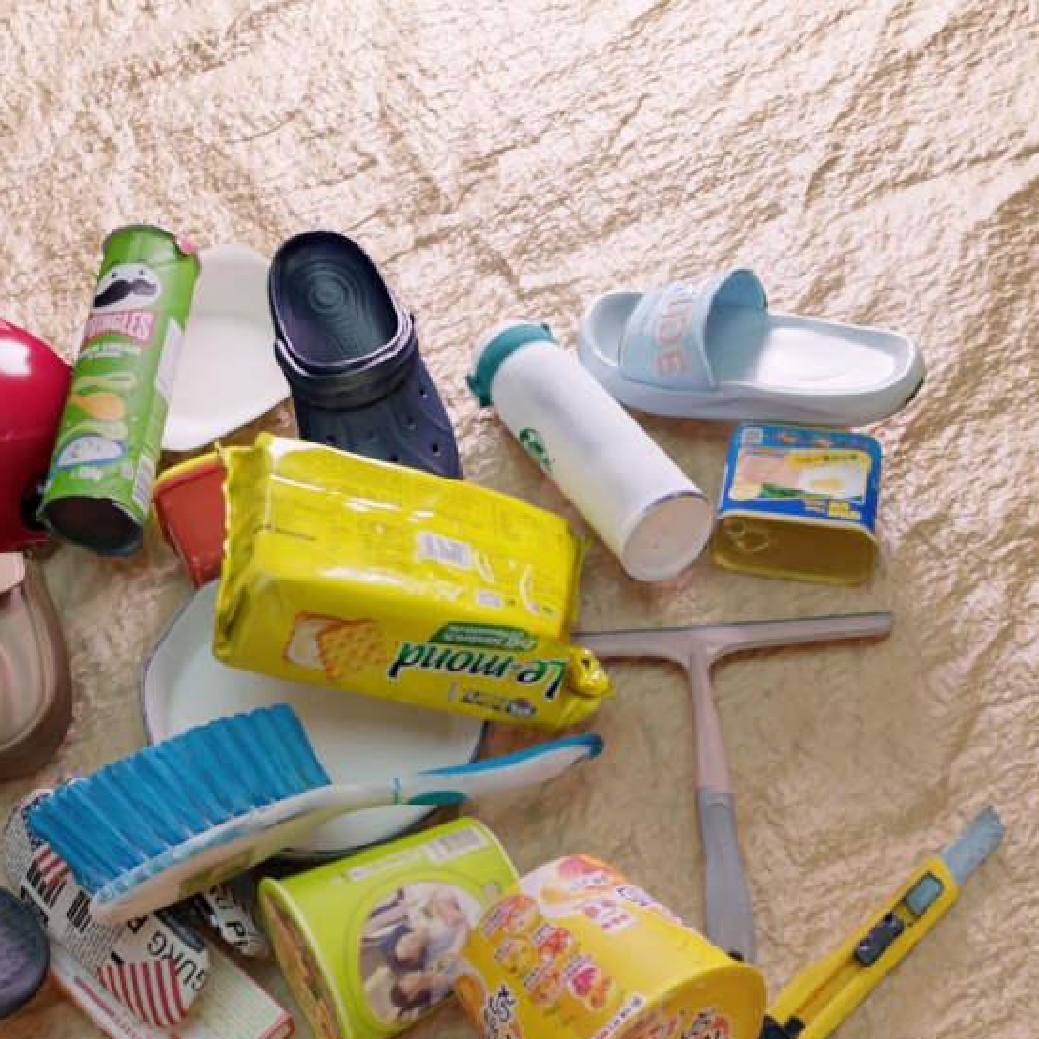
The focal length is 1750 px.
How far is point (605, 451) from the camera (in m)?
1.099
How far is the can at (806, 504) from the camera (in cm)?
110.6
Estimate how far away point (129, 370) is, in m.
1.137
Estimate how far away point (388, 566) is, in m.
0.996
